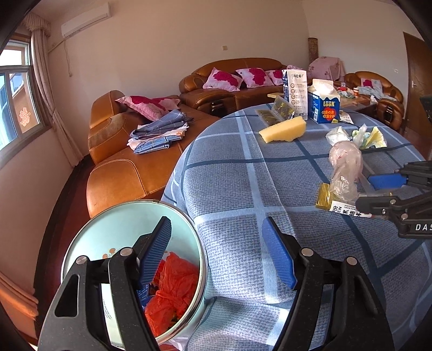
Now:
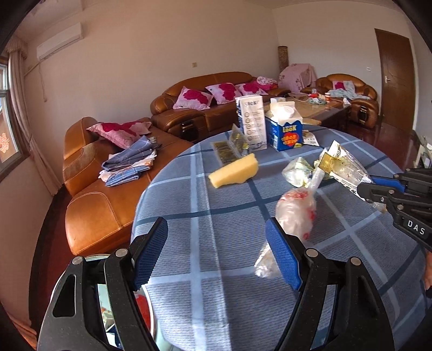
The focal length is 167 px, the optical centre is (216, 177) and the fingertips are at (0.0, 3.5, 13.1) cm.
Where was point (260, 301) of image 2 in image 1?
[325, 235]
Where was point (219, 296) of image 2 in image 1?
[288, 227]
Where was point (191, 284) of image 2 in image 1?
[256, 217]
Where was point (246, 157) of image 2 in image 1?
[294, 118]
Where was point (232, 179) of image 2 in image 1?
[282, 135]
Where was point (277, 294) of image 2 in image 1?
[338, 230]
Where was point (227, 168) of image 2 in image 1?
[277, 126]
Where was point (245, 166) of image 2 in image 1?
[294, 125]
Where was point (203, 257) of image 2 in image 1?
[264, 194]
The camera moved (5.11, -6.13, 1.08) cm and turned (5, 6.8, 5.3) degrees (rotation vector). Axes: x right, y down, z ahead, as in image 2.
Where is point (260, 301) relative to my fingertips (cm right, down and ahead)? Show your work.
In image 1: (325, 235)
Lens distortion: too large to triangulate
Depth ≈ 12.1 cm
Right of the camera ≈ 4.2 cm
Down from the camera ≈ 11.8 cm
Offset = (right, down, depth) - fingertips = (4.2, 11.8, 12.1) - (0.0, 3.5, 13.1) = (4.2, 8.3, -1.0) cm
Between the fingers? no
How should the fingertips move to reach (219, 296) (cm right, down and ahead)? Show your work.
In image 1: (288, 227)
Lens distortion: too large to triangulate
Depth ≈ 13.1 cm
Right of the camera ≈ 0.3 cm
Down from the camera ≈ 11.5 cm
Offset = (right, down, depth) - fingertips = (0.3, 11.5, 13.1) - (0.0, 3.5, 13.1) = (0.3, 8.0, 0.0) cm
Between the fingers? no
